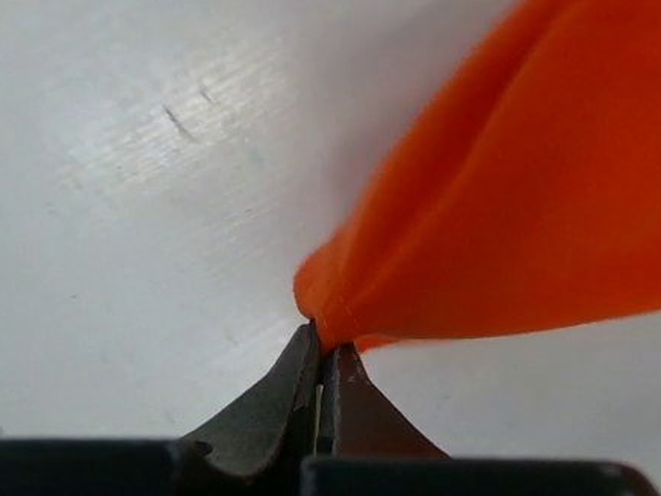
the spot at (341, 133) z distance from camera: 237 mm
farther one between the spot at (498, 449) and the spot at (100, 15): The spot at (498, 449)
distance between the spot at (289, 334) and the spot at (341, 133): 89 mm
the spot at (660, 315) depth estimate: 263 mm
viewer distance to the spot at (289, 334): 260 mm
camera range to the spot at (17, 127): 234 mm
